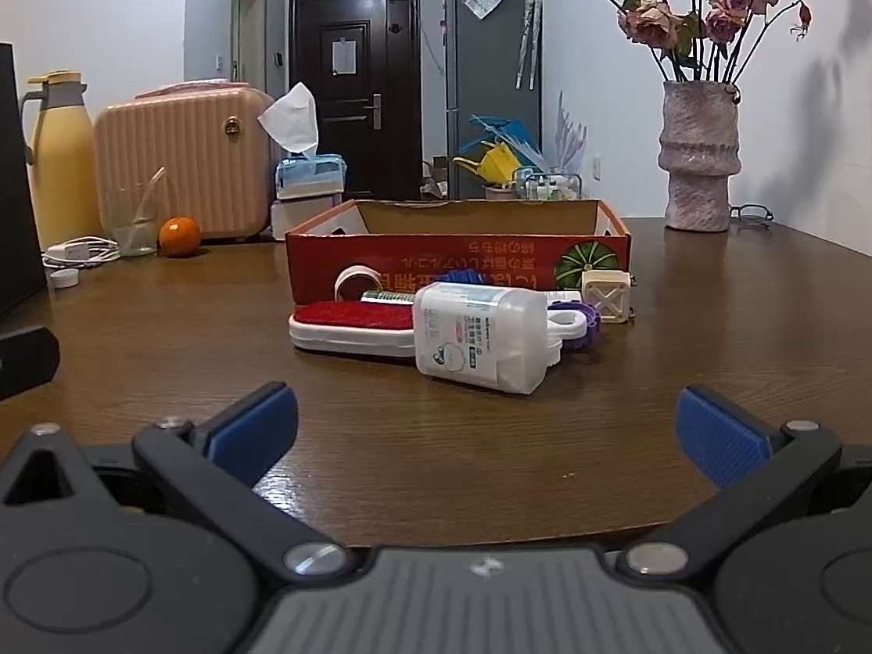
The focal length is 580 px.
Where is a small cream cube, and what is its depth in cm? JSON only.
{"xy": [605, 295], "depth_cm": 48.9}
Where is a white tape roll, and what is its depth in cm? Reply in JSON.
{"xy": [359, 285], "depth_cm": 51.8}
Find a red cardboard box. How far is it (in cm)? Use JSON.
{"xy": [457, 252], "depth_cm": 52.1}
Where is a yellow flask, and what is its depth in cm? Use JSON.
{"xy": [62, 164], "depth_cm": 76.6}
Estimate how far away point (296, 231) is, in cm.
56.9
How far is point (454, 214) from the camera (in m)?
0.736
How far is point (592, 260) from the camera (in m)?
0.520
